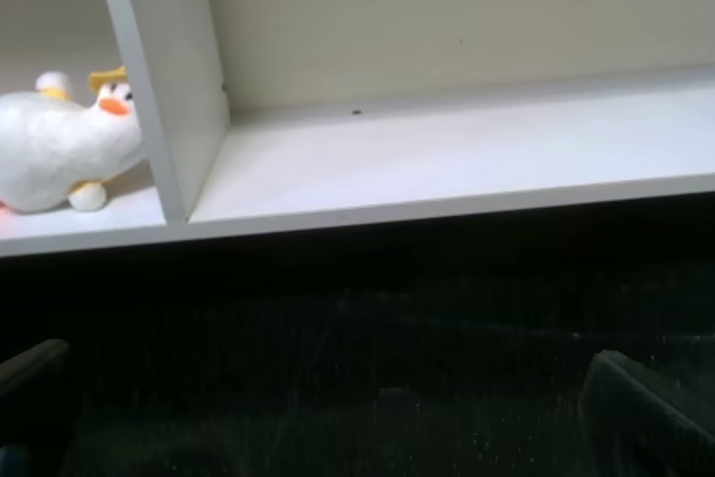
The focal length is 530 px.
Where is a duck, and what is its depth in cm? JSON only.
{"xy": [51, 145], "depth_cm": 31.7}
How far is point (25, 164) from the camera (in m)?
0.32
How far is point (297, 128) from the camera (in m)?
0.42
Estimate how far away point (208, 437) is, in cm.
28.7
